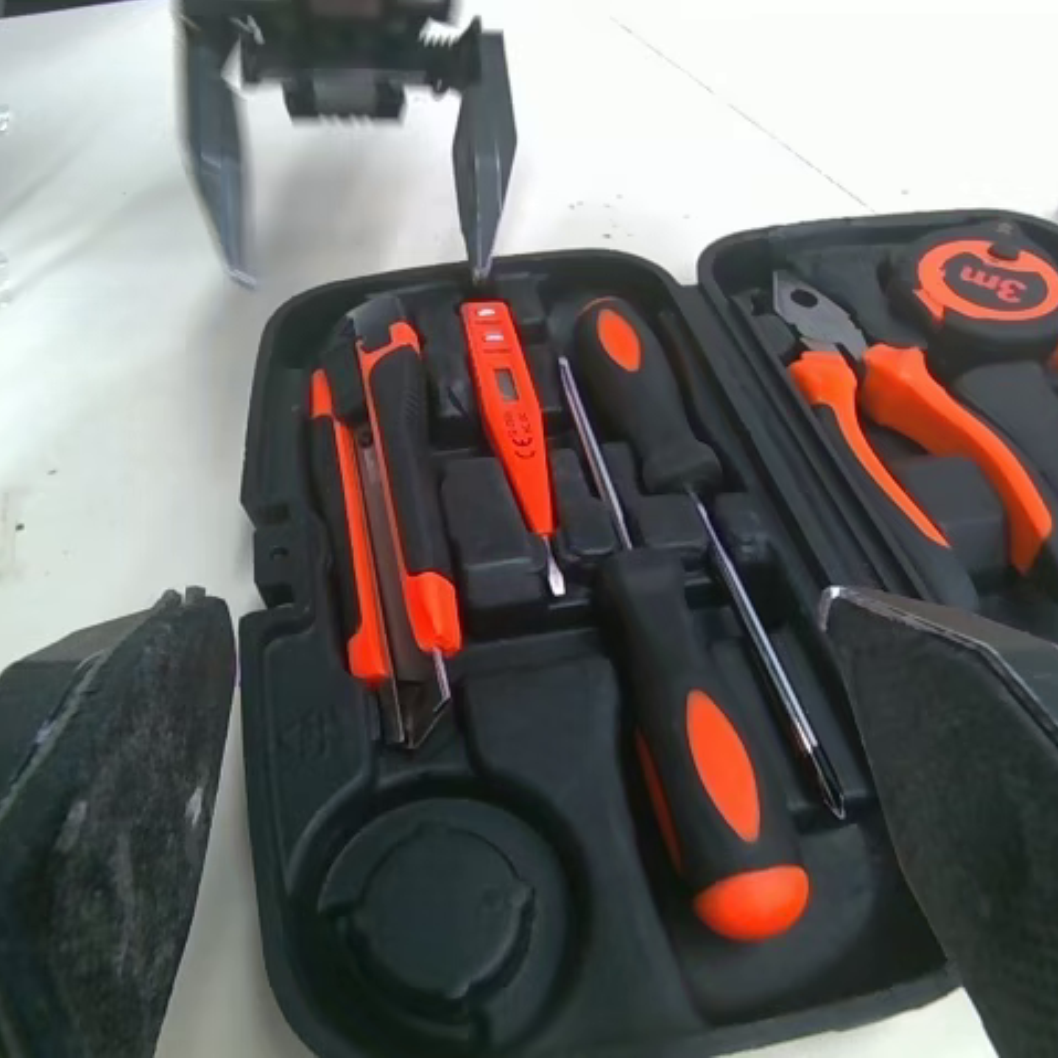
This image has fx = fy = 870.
The longest measurement of the orange screwdriver handle at pixel (x=725, y=824) is around 9.3 centimetres.
The physical width of the orange screwdriver handle at pixel (x=725, y=824) comes out to 2.2 centimetres.
The distance of the orange screwdriver handle at pixel (x=725, y=824) from the case at pixel (x=471, y=893) is about 5.2 centimetres.
